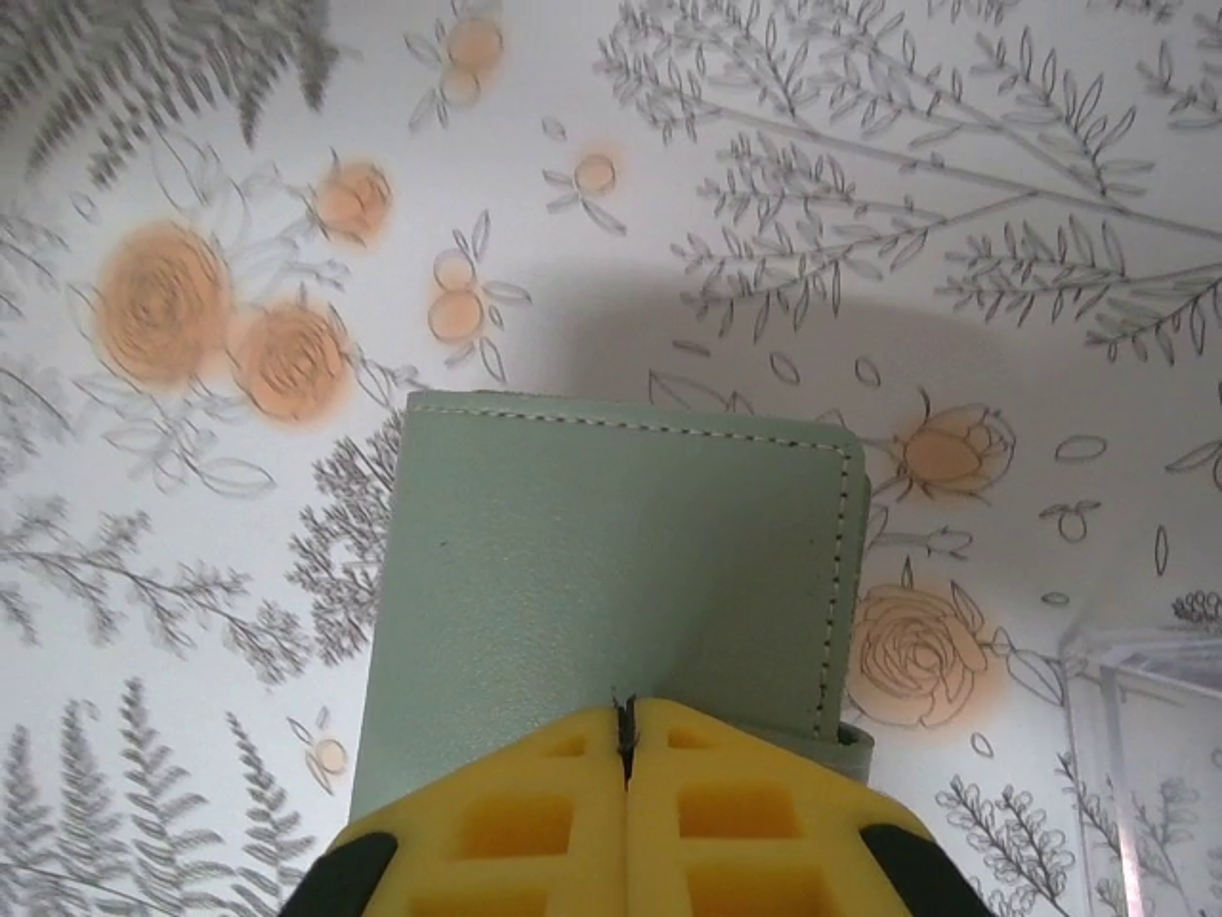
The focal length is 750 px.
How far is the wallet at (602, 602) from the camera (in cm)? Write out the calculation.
True size: about 6.9 cm
Endpoints: (381, 604), (854, 601)
Size in the image = sqrt((854 - 381)^2 + (604 - 601)^2) = 473 px
Depth = focal length * true size / size in the image = 750 * 6.9 / 473 = 10.9 cm
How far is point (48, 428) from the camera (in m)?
0.189
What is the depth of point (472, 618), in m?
0.108
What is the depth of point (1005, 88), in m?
0.139
